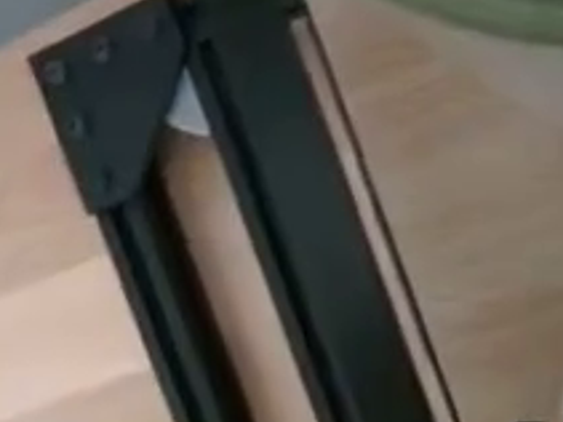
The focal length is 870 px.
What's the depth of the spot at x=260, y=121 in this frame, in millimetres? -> 326 mm, roughly.
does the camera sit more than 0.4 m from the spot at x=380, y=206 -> no
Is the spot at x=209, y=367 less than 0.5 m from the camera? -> yes
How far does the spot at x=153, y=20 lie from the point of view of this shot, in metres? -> 0.328 m, roughly.
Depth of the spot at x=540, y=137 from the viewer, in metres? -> Depth: 0.288 m.
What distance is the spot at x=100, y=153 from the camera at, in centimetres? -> Its depth is about 34.1 cm.
